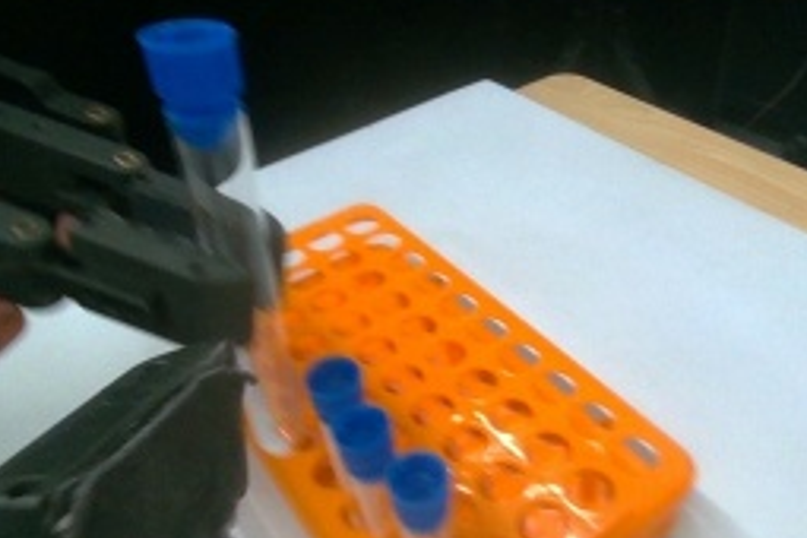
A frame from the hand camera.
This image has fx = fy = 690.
If the test tube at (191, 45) and the blue cap at (419, 473) swapped places, which one would move rightward in the picture, the blue cap at (419, 473) or the test tube?
=> The test tube.
If you scanned the image starting at its right edge, which would you reach last, the test tube or the blue cap at (419, 473)?
=> The test tube.
Turn this picture through a half turn: is the orange rack at (571, 476) then on the left or right of it?
=> Left.
